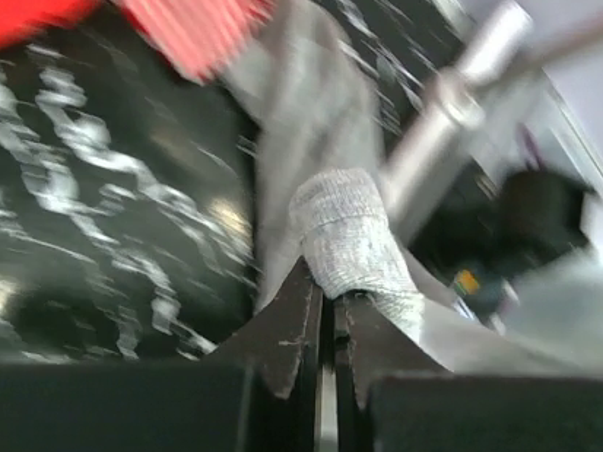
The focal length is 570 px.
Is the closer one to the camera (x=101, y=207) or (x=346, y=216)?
(x=346, y=216)

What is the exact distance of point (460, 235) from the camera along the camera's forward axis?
0.510 m

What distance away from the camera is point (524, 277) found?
17.61 inches

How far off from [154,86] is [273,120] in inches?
3.71

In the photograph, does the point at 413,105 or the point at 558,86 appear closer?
the point at 413,105

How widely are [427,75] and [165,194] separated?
314 mm

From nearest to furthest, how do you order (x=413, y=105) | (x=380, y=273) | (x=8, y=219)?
(x=380, y=273) < (x=8, y=219) < (x=413, y=105)

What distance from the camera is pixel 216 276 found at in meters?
0.424

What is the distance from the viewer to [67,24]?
0.391m

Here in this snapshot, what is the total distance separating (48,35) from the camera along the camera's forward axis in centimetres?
38.3

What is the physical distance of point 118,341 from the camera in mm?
382

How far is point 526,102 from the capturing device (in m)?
0.670

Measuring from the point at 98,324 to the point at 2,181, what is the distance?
4.19 inches

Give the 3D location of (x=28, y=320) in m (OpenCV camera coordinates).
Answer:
(-0.163, 0.056, 0.355)

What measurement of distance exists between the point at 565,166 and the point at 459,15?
9.23 inches

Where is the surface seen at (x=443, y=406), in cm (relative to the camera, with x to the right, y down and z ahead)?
(0.8, 1.0, 3.3)

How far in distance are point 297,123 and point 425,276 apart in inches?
7.52

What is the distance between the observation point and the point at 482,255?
1.590 feet

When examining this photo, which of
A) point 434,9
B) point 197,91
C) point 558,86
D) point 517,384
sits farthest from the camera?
point 558,86

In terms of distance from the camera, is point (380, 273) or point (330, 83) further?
point (330, 83)

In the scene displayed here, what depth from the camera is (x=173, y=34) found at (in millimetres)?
416

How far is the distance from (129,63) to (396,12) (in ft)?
0.957

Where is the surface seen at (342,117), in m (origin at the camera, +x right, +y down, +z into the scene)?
(0.035, -0.093, 0.484)
